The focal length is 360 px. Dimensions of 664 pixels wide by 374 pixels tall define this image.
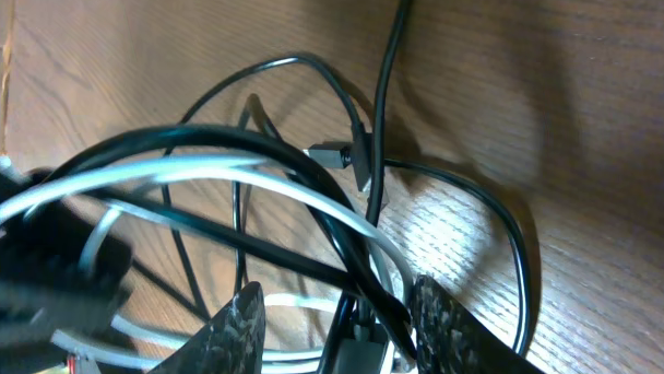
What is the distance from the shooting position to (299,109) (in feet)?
0.63

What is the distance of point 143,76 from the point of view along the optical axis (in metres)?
0.31

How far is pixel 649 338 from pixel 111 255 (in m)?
0.16

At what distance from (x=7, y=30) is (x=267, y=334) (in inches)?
32.13

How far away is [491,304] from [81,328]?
0.433ft

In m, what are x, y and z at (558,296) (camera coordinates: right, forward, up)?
(0.076, 0.118, -0.037)

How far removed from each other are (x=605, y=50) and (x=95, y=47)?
17.78 inches

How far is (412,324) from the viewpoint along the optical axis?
100 mm

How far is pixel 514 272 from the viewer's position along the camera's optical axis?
12.7 cm

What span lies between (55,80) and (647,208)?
0.62 meters

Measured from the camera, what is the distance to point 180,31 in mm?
269

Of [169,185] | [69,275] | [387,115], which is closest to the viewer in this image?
[69,275]

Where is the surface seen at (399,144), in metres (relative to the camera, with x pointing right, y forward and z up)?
(0.029, 0.155, 0.018)

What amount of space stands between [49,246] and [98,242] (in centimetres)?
1.0

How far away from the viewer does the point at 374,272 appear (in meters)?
0.10

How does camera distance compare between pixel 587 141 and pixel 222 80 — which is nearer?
pixel 587 141

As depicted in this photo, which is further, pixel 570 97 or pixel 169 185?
pixel 169 185

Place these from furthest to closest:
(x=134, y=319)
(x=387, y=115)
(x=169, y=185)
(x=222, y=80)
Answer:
1. (x=134, y=319)
2. (x=169, y=185)
3. (x=222, y=80)
4. (x=387, y=115)

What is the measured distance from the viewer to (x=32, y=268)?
0.260 ft

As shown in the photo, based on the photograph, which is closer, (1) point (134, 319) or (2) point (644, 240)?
(2) point (644, 240)

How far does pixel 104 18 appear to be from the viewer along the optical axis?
36.5 centimetres

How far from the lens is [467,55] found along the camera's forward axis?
0.14 meters

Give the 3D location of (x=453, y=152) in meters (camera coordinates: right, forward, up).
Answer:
(0.048, 0.140, 0.014)
